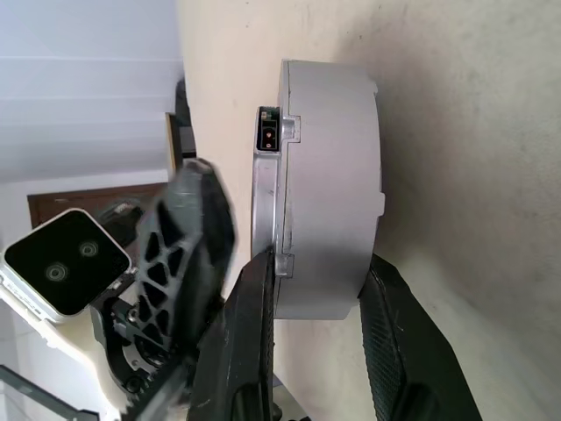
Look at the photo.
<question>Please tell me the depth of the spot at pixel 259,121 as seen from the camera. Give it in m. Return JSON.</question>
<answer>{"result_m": 0.10}</answer>
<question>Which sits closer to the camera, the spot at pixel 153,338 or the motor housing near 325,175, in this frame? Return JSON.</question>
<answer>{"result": "motor housing near 325,175"}</answer>
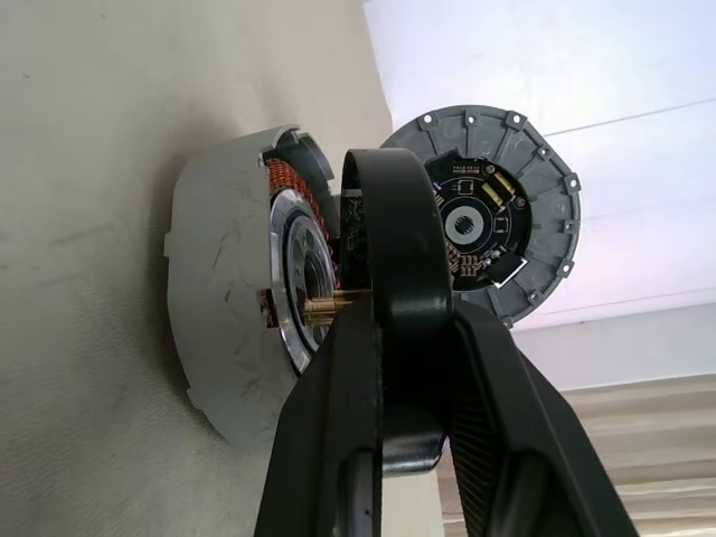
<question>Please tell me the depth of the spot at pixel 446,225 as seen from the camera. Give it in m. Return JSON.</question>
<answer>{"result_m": 0.17}</answer>
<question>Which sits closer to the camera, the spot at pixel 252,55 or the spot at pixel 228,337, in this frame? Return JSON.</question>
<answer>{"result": "spot at pixel 228,337"}</answer>
